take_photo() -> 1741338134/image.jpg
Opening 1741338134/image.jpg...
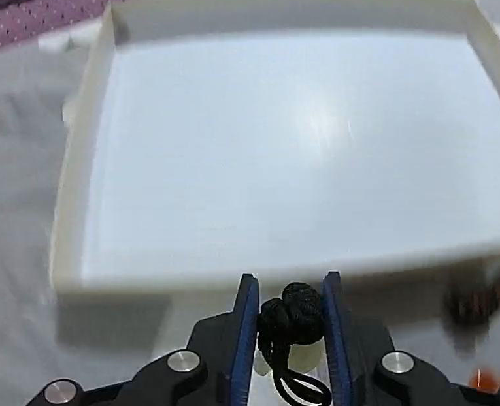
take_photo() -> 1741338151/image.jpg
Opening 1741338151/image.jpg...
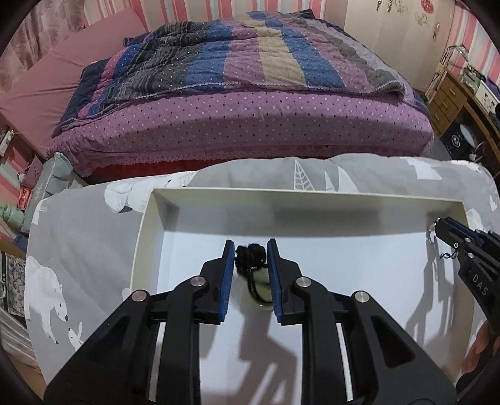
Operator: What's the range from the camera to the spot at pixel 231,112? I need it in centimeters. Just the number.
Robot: 64.2
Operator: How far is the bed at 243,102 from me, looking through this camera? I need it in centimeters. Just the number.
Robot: 64.4
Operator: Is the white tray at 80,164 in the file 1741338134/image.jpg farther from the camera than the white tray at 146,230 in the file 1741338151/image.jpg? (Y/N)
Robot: Y
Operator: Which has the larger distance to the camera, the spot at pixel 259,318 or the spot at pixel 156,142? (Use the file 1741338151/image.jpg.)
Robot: spot at pixel 156,142
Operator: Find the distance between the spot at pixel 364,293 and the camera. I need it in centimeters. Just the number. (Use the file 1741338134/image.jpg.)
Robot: 21.6
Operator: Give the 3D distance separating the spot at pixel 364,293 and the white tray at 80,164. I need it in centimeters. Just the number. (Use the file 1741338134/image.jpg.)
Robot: 19.2
